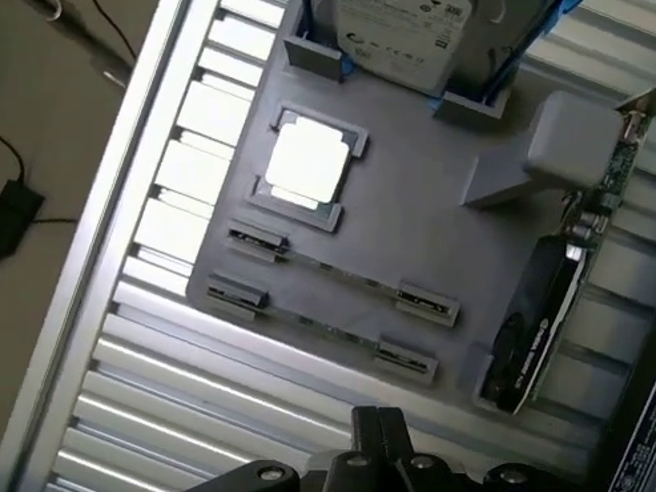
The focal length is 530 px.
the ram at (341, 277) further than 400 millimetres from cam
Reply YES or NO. NO
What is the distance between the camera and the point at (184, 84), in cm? 34.0 centimetres
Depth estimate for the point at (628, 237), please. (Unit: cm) 33.1 centimetres
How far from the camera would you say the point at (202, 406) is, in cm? 34.0 centimetres
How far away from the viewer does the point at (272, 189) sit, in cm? 31.7 centimetres
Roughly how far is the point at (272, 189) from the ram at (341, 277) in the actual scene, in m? 0.068 metres
